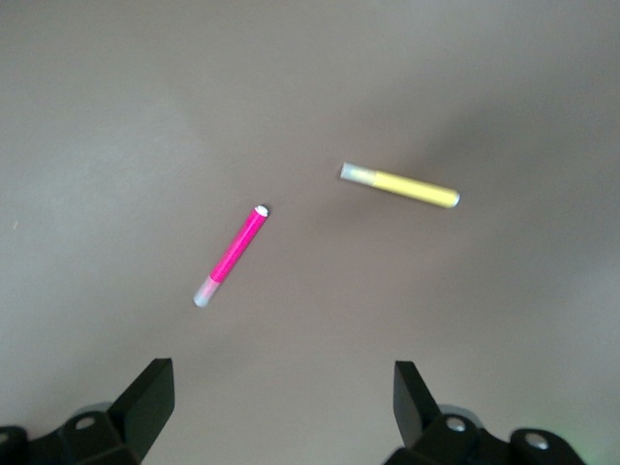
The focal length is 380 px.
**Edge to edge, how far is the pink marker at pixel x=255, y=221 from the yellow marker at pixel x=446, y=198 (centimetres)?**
8 cm.

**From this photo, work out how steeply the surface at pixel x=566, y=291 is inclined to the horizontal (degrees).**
0 deg.

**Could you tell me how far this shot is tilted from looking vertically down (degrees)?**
17 deg.

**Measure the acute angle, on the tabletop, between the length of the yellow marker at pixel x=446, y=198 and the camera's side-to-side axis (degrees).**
16 deg.

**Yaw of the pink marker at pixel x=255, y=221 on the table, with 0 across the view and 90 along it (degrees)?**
54 deg.

